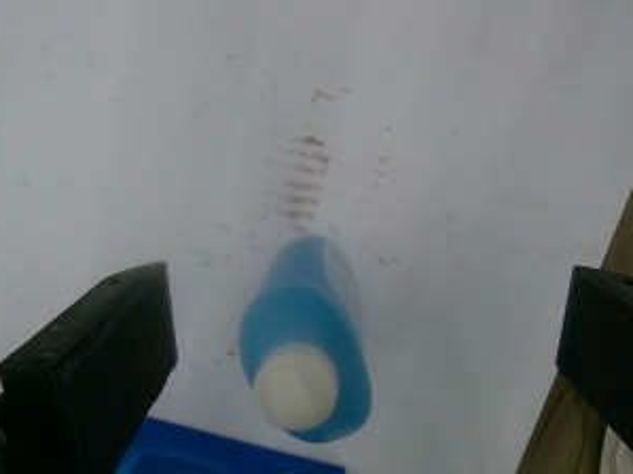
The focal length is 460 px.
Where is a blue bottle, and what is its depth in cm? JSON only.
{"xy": [299, 343], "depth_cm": 18.4}
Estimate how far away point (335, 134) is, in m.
0.343
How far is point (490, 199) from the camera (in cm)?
34.7
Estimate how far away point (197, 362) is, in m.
0.380
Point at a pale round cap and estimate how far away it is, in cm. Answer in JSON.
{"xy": [295, 381], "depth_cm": 17.0}
